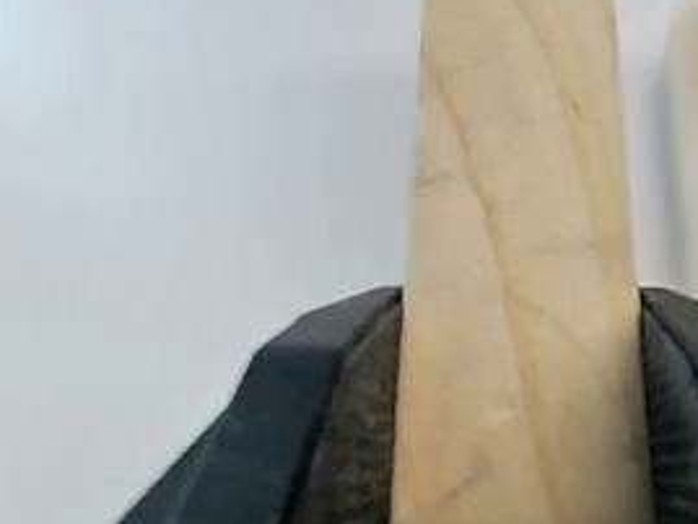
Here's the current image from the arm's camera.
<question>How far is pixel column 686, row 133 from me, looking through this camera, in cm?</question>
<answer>15.3cm</answer>
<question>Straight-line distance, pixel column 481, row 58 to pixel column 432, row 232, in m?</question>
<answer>0.028m</answer>
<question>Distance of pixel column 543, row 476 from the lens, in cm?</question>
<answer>8.0cm</answer>
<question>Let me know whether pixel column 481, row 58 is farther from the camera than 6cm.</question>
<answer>yes</answer>
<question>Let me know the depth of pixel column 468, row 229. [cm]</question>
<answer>9.6cm</answer>
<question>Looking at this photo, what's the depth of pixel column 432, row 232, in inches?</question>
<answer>3.8in</answer>
